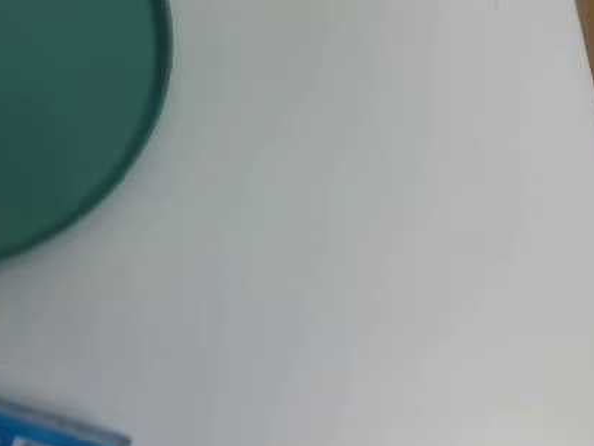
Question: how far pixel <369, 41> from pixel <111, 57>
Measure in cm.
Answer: 13.3 cm

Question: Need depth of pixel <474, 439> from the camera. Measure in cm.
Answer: 44.0 cm

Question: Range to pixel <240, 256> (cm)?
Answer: 43.4 cm

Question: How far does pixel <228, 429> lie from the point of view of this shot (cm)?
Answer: 42.2 cm

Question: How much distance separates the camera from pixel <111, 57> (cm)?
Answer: 43.3 cm

